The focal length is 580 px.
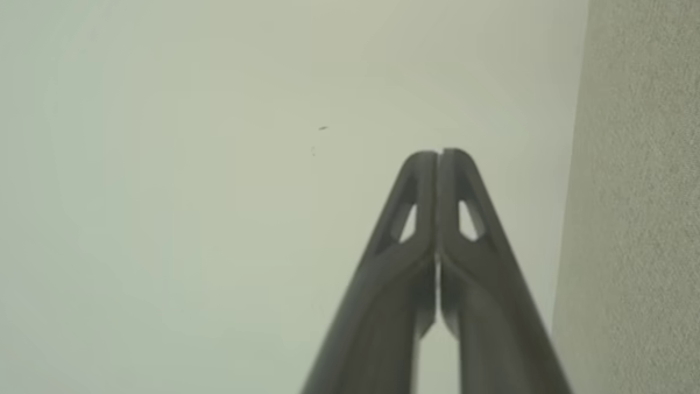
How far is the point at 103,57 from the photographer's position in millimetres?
474

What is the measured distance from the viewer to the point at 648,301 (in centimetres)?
30.2

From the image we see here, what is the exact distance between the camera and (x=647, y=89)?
0.947 ft

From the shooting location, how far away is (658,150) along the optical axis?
0.276 m

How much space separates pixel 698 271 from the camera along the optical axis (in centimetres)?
23.9

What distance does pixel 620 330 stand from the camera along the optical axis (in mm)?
349

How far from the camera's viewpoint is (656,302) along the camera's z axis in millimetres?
288
